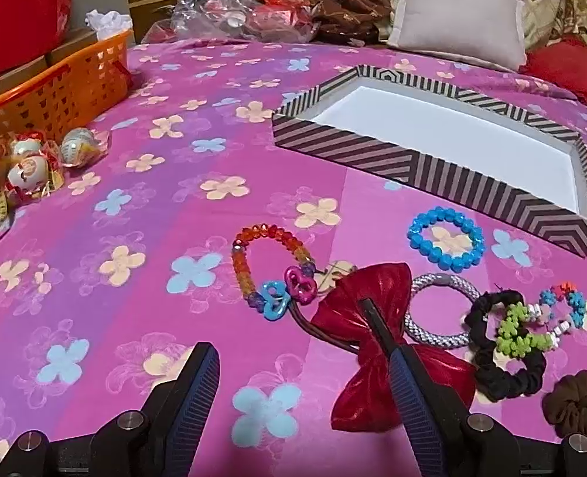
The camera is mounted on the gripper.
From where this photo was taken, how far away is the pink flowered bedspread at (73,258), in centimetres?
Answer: 26.2 centimetres.
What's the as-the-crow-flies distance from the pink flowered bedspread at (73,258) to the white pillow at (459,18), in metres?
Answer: 1.062 metres.
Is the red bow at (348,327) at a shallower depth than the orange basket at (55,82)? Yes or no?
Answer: Yes.
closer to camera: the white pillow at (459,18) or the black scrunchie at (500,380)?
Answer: The black scrunchie.
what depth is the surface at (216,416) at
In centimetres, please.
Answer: 16.9 centimetres.
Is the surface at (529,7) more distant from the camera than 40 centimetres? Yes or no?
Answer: Yes.
